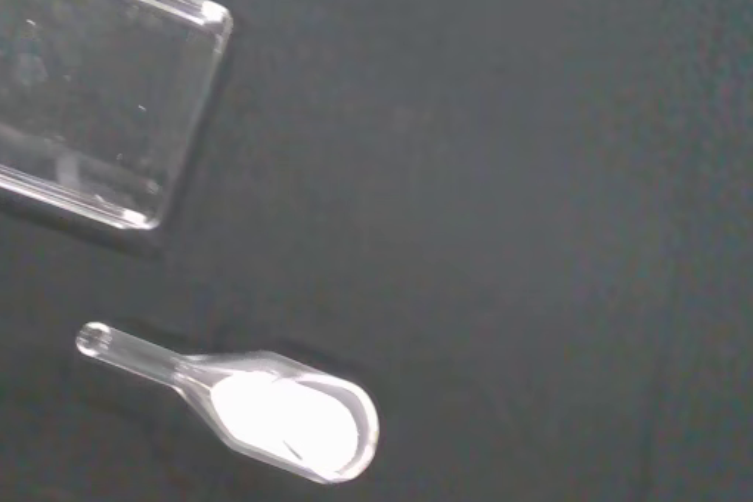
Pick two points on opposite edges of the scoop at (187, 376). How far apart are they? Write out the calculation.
True span: about 10.9 cm
Edges: (79, 335), (375, 448)
Apparent span = sqrt((375 - 79)^2 + (448 - 335)^2) = 317 px
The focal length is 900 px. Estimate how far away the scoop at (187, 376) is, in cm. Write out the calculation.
Depth = focal length * true span / apparent span = 900 * 10.9 / 317 = 30.9 cm
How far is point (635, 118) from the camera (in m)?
0.390
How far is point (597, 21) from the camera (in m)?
0.399
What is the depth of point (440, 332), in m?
0.342
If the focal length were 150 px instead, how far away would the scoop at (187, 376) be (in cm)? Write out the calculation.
Depth = focal length * true span / apparent span = 150 * 10.9 / 317 = 5.2 cm
